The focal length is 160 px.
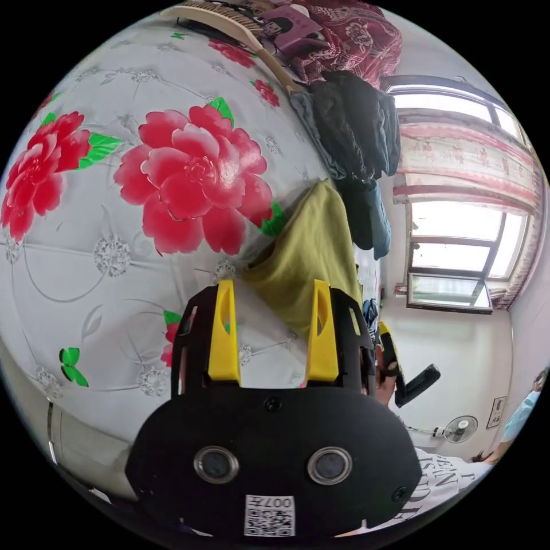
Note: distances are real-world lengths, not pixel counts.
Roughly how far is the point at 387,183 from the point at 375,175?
155.6cm

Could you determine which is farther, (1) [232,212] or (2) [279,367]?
(2) [279,367]

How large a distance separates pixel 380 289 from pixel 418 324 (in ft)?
3.376

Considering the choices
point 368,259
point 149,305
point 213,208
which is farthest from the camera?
point 368,259

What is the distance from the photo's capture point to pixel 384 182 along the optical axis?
1.567 metres

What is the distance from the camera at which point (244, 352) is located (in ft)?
0.841

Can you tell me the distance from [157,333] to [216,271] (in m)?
0.111

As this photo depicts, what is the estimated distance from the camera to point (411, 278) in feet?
7.920

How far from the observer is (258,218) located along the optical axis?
0.266 m

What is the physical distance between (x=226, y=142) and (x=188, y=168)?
0.090 m

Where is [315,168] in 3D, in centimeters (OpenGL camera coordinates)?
(12.5, 35.9, -44.1)

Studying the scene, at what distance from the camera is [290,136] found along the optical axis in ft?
1.089

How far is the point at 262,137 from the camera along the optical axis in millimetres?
256

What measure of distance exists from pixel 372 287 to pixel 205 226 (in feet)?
5.575

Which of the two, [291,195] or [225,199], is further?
[291,195]

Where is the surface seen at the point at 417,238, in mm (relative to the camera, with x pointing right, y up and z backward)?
(2389, 692, -2039)

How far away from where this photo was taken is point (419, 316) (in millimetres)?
2223

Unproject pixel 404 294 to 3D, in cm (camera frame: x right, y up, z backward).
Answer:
(234.0, -28.0, -239.8)

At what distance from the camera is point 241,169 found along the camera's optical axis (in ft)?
0.748

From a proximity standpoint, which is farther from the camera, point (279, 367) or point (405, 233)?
point (405, 233)

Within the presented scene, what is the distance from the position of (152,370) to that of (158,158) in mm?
257

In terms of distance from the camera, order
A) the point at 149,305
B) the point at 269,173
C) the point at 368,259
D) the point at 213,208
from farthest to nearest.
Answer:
1. the point at 368,259
2. the point at 269,173
3. the point at 213,208
4. the point at 149,305

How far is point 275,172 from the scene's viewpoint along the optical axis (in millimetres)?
291
